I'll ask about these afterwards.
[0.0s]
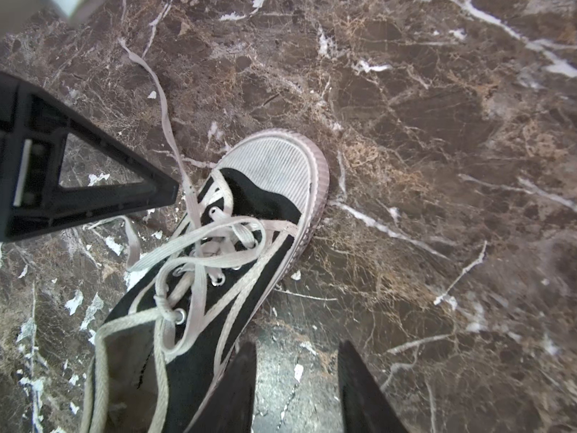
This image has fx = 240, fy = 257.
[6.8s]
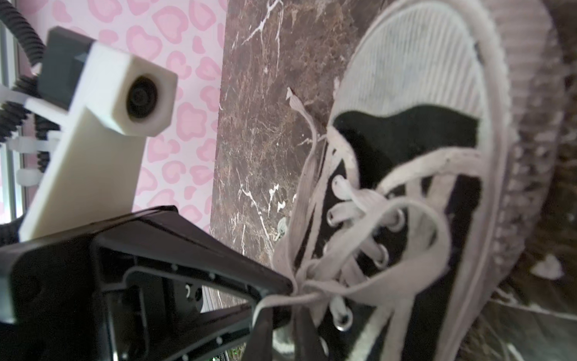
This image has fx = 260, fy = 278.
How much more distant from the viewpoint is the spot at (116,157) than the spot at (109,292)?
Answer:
That's about 0.023 m.
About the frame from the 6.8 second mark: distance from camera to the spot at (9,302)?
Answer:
Depth: 0.078 m.
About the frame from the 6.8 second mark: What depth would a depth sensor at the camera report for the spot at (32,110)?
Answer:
0.109 m, roughly.
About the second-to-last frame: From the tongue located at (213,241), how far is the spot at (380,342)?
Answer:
They're about 0.139 m apart.
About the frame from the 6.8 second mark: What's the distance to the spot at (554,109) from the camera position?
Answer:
About 0.080 m.
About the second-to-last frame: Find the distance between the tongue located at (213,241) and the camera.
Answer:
About 0.168 m from the camera.
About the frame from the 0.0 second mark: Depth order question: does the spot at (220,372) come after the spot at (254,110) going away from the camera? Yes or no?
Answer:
No.
